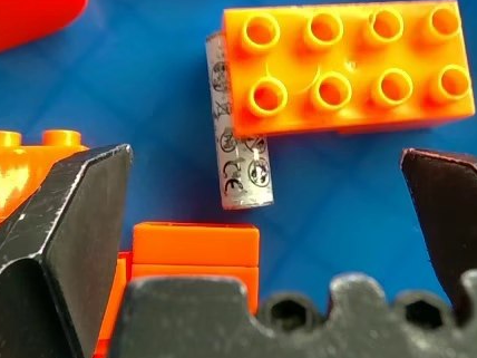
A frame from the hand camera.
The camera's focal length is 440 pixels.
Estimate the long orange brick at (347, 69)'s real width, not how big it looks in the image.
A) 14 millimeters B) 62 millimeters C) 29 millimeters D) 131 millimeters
C
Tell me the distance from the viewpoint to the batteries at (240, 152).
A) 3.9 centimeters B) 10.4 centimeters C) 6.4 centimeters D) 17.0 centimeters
B
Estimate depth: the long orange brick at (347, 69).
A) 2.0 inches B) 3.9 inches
B
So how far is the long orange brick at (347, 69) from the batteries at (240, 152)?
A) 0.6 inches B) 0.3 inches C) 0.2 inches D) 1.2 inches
D
